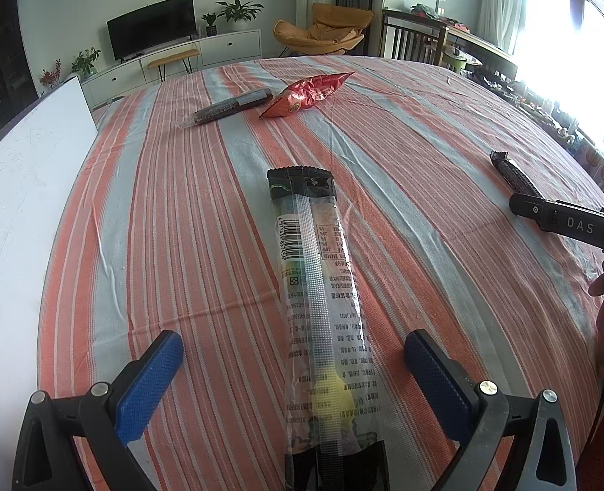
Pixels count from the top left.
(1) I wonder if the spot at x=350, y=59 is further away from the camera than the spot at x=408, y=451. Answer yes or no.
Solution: yes
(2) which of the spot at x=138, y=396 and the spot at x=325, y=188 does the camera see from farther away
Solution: the spot at x=325, y=188
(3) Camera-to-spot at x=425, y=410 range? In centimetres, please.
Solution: about 8.9cm
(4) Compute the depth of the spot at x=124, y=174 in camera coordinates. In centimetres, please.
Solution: about 18.9cm
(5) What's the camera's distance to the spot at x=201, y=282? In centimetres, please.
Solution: about 12.7cm
